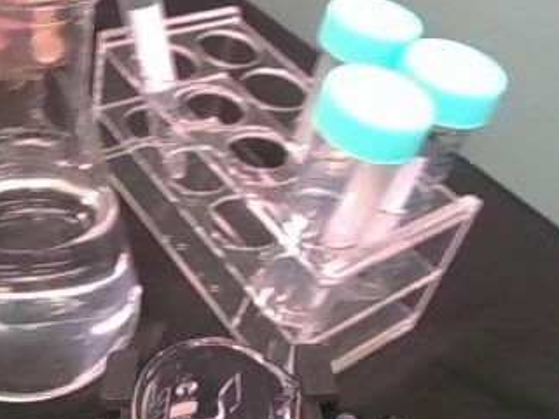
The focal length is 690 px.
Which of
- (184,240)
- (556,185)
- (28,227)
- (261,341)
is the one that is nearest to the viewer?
(28,227)

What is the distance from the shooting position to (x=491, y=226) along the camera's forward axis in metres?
0.374

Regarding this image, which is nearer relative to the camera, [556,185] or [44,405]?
[44,405]

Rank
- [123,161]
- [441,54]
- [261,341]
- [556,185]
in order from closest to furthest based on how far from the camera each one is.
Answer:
1. [441,54]
2. [261,341]
3. [123,161]
4. [556,185]

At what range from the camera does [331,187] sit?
227mm

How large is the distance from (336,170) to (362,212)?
0.77 inches

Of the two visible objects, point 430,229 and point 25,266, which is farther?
point 430,229

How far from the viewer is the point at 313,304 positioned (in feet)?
0.768

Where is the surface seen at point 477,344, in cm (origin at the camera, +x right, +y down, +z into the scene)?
(8.3, 5.7, 31.5)

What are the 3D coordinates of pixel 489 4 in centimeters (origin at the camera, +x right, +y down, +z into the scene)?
(22.9, -22.5, 76.7)

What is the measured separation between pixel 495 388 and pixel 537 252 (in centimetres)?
9.3

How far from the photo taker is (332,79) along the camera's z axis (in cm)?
21.0

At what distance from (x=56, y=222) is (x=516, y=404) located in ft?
0.647

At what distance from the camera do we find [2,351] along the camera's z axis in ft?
0.729

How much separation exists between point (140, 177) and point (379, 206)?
14.6cm

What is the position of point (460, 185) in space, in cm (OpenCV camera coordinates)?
(9.8, -1.4, 39.3)

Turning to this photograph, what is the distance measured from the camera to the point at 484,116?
0.228 metres

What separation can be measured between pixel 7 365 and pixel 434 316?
0.184 meters

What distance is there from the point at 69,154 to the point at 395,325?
16.2cm

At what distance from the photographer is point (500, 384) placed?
0.992ft

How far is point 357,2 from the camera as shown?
25.0cm

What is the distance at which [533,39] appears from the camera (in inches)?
29.45

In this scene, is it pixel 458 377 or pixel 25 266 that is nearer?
pixel 25 266
